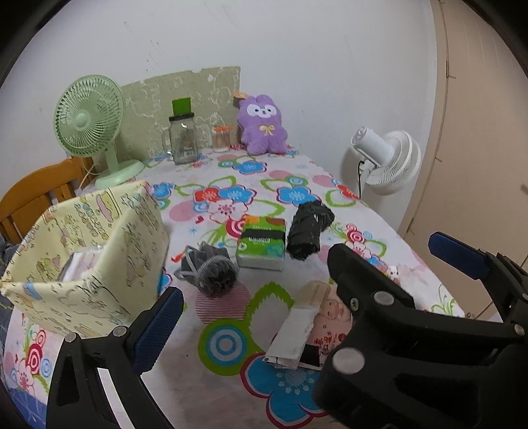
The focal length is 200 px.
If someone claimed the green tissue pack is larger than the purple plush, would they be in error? yes
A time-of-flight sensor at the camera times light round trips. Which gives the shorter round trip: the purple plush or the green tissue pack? the green tissue pack
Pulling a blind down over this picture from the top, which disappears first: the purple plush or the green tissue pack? the purple plush
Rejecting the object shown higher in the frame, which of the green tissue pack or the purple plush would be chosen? the green tissue pack
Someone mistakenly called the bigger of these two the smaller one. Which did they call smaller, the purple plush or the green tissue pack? the purple plush
